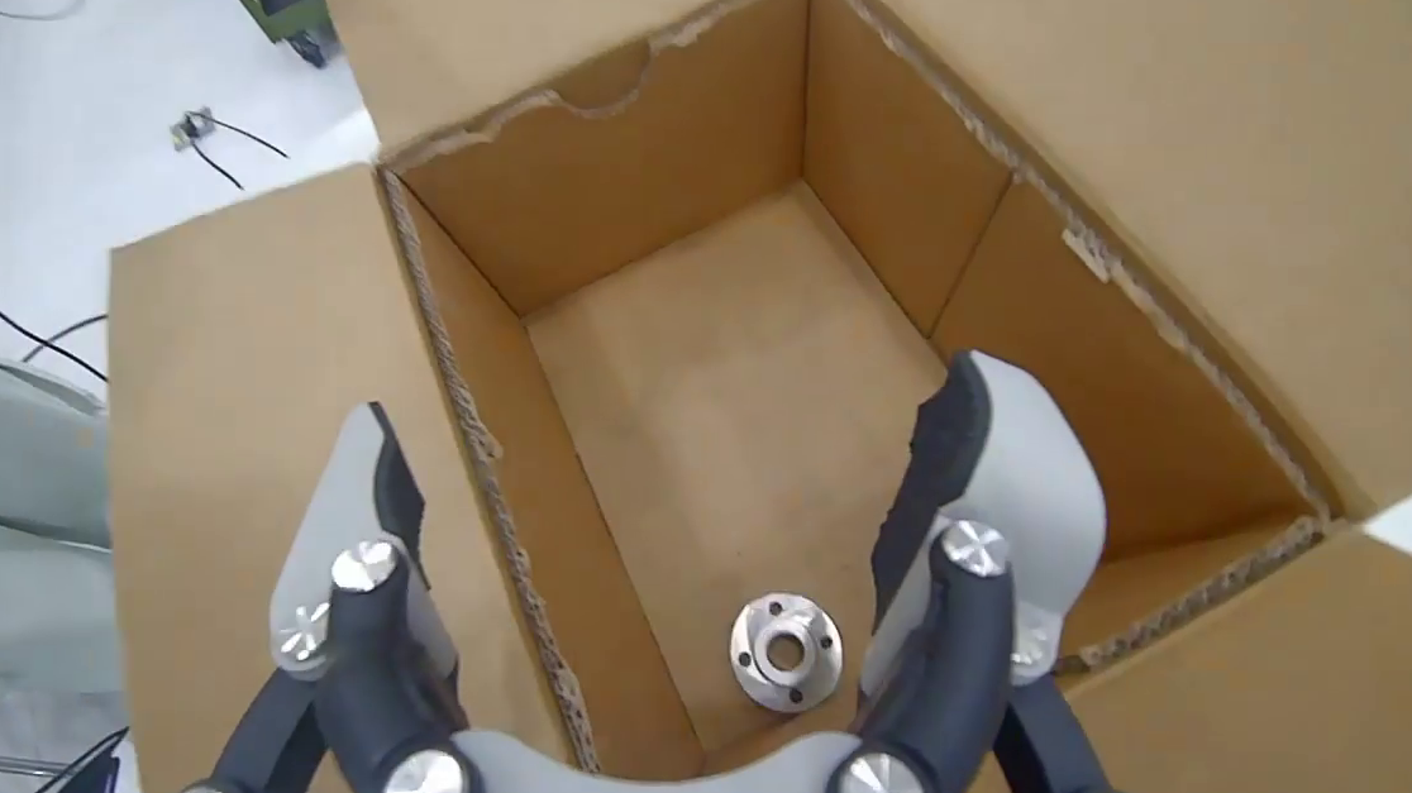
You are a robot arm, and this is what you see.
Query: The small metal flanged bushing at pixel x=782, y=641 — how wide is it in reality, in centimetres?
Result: Just about 5.6 centimetres.
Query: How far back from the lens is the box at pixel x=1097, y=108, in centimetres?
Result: 20.0 centimetres from the camera.
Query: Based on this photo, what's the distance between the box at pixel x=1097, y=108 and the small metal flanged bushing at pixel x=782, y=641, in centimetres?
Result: Looks like 27.2 centimetres.
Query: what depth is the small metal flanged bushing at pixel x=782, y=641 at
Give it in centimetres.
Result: 31.2 centimetres.
